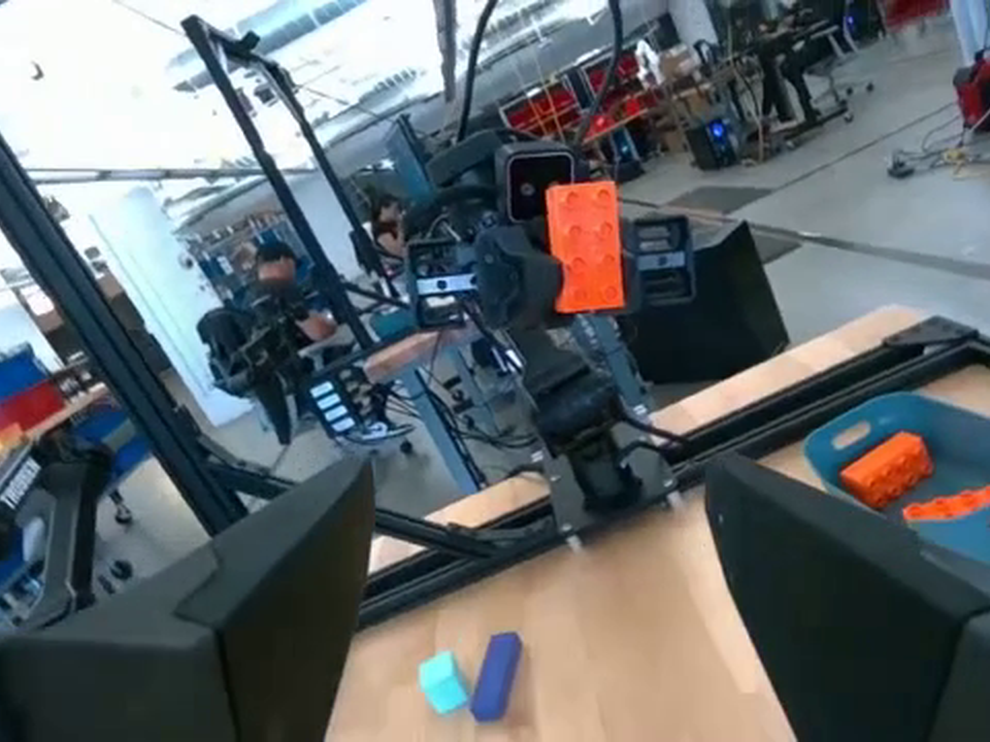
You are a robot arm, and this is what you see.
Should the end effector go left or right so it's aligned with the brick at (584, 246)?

right

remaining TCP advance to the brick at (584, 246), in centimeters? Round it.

27

